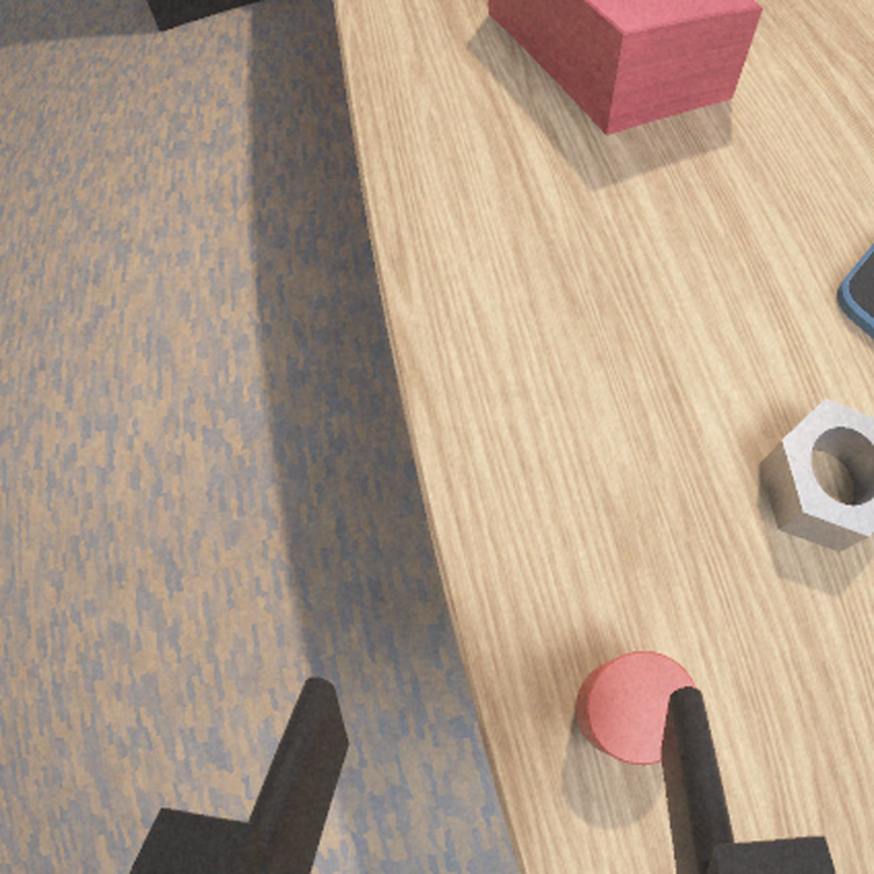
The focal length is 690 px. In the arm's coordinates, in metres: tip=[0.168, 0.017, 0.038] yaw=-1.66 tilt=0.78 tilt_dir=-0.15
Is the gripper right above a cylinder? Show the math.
Cylinder: at (629, 706)
Going straight down, the gripper lands at: (503, 719)
Error right in the image ~ 0.031 m
Error up in the image ~ 0.004 m
Image right, in the arm's axes = (cos(yaw), sin(yaw)) = (cos(-1.66), sin(-1.66)) = (-0.089, -0.996)
Image up, in the arm's axes = (-sin(yaw), cos(yaw)) = (0.996, -0.089)
Move = error right * image right + error up * image up = 0.031 * (-0.089, -0.996) + 0.004 * (0.996, -0.089) = (0.001, -0.031) m
New position = tip + move = (0.168, 0.017) + (0.001, -0.031) = (0.169, -0.014) m
Distance to move = sqrt(0.001**2 + (-0.031)**2) = 0.031 m
Lined up (within 0.02 m)? 0.031 >= 0.02, so no
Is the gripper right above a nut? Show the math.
Nut: at (862, 464)
Going straight down, the gripper lands at: (503, 719)
Error right in the image ~ 0.111 m
Error up in the image ~ 0.076 m
Image right, in the arm's axes = (cos(yaw), sin(yaw)) = (cos(-1.66), sin(-1.66)) = (-0.089, -0.996)
Image up, in the arm's axes = (-sin(yaw), cos(yaw)) = (0.996, -0.089)
Move = error right * image right + error up * image up = 0.111 * (-0.089, -0.996) + 0.076 * (0.996, -0.089) = (0.066, -0.117) m
New position = tip + move = (0.168, 0.017) + (0.066, -0.117) = (0.234, -0.100) m
Distance to move = sqrt(0.066**2 + (-0.117)**2) = 0.134 m
Lined up (within 0.02 m)? 0.134 >= 0.02, so no
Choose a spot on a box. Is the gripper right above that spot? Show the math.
Box: at (635, 52)
Going straight down, the gripper lands at: (503, 719)
Error right in the image ~ 0.038 m
Error up in the image ~ 0.220 m
Image right, in the arm's axes = (cos(yaw), sin(yaw)) = (cos(-1.66), sin(-1.66)) = (-0.089, -0.996)
Image up, in the arm's axes = (-sin(yaw), cos(yaw)) = (0.996, -0.089)
Move = error right * image right + error up * image up = 0.038 * (-0.089, -0.996) + 0.220 * (0.996, -0.089) = (0.216, -0.057) m
New position = tip + move = (0.168, 0.017) + (0.216, -0.057) = (0.384, -0.040) m
Distance to move = sqrt(0.216**2 + (-0.057)**2) = 0.223 m
Lined up (within 0.02 m)? 0.223 >= 0.02, so no
